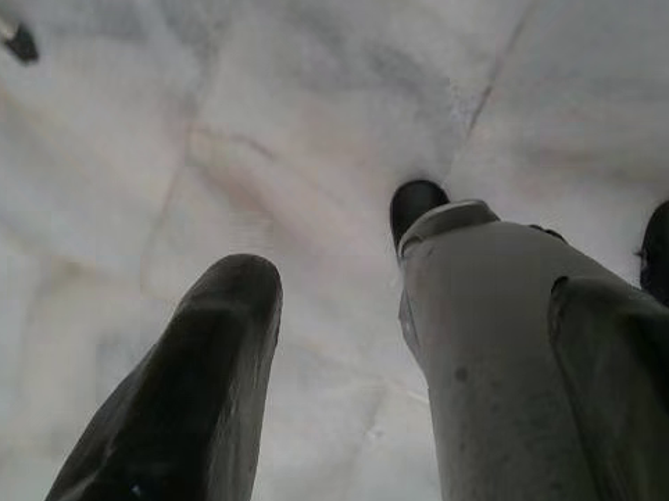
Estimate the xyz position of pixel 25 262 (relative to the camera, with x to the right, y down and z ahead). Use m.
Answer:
(-0.363, 0.014, 0.686)

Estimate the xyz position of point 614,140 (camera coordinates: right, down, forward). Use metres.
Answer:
(0.299, -0.117, 0.581)

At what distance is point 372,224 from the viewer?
62.3cm

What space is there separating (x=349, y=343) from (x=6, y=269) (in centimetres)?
41.6

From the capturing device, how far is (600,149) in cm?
58.4

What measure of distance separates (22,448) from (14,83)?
0.444 metres

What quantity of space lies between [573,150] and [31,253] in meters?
0.629

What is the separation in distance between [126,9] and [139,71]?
66 millimetres

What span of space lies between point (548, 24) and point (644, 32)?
0.100m

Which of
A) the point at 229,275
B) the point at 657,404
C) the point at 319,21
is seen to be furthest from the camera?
the point at 319,21

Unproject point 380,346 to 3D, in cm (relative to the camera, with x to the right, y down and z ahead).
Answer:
(5.4, 10.9, 64.8)

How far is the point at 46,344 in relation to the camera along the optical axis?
70.3 centimetres

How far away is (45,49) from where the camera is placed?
63.2 cm

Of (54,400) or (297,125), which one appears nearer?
(297,125)

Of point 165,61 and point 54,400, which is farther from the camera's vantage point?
point 54,400

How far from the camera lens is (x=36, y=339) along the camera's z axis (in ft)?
2.306

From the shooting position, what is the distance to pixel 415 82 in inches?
23.27

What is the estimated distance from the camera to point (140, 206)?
0.655 meters

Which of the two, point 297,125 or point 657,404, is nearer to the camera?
point 657,404

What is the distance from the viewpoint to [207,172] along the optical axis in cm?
63.8

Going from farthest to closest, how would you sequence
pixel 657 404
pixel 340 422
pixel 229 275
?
pixel 340 422 > pixel 229 275 > pixel 657 404

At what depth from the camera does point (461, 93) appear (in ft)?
1.928

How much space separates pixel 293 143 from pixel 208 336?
564mm
